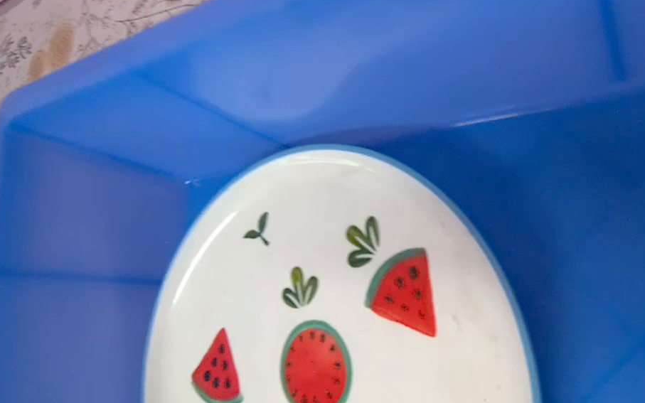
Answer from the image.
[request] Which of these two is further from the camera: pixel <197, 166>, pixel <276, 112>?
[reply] pixel <197, 166>
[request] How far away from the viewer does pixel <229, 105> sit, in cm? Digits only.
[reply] 19.8
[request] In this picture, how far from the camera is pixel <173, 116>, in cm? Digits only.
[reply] 21.6
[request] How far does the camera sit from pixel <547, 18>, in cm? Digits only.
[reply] 12.6
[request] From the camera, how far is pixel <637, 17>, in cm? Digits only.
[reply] 12.1
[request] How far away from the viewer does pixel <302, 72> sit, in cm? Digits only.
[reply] 16.9
